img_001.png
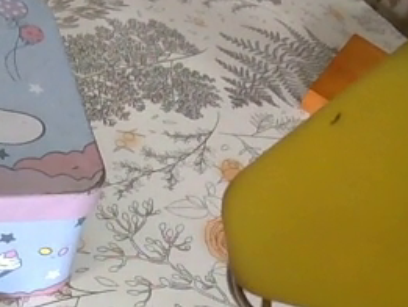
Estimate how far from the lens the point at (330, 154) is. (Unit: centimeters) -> 6.7
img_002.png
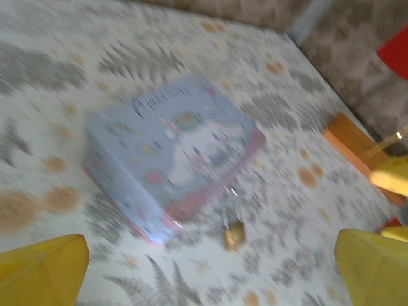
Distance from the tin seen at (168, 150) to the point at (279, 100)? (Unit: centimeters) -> 37.2
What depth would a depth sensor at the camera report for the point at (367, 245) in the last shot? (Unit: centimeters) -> 7.6
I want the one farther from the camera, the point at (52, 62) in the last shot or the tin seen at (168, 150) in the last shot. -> point at (52, 62) in the last shot
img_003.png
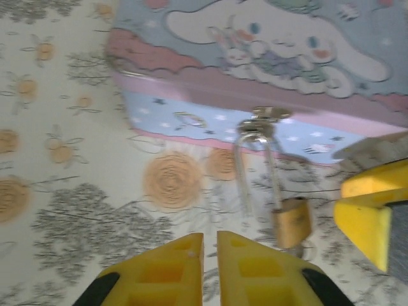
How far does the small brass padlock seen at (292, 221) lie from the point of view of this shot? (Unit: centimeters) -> 15.9
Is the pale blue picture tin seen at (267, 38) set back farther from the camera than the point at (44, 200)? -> No.
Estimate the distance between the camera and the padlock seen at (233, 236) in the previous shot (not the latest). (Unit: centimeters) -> 28.1
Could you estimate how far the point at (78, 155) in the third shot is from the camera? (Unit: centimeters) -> 17.0
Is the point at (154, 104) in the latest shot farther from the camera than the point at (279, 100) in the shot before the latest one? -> No.
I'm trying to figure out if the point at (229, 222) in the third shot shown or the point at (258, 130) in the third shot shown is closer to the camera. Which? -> point at (258, 130) in the third shot shown
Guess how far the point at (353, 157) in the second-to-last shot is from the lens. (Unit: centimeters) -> 51.5
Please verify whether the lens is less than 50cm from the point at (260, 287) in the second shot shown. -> Yes.
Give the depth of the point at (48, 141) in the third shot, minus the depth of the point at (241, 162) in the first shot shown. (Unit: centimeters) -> -22.3
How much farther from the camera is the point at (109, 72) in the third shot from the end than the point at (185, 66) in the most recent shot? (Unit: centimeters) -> 29.4
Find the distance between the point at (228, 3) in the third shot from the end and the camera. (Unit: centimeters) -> 53.5
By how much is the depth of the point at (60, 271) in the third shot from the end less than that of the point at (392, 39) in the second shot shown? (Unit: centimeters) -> 13.9
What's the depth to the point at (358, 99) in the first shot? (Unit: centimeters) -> 6.4
